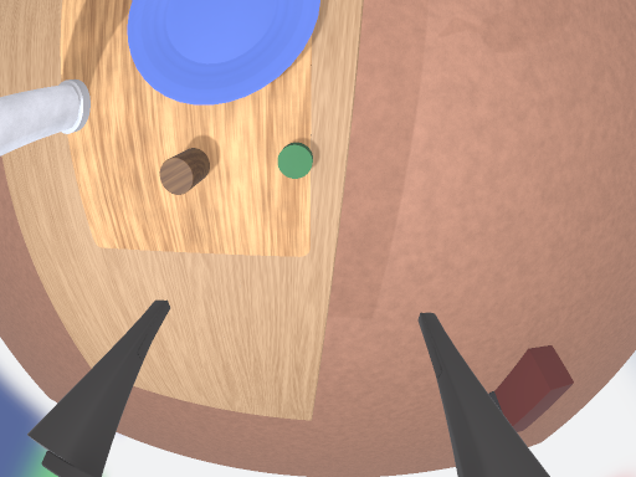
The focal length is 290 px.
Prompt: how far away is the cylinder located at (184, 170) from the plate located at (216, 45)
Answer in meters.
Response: 0.16 m

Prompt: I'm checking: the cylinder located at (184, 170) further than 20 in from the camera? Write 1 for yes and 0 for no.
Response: 0

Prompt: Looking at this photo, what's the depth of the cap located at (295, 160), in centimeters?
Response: 34 cm

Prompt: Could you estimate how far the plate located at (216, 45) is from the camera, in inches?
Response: 11 in

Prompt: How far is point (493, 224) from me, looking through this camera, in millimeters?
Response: 1125 mm

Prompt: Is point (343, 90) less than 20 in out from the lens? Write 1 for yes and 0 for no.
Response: 1

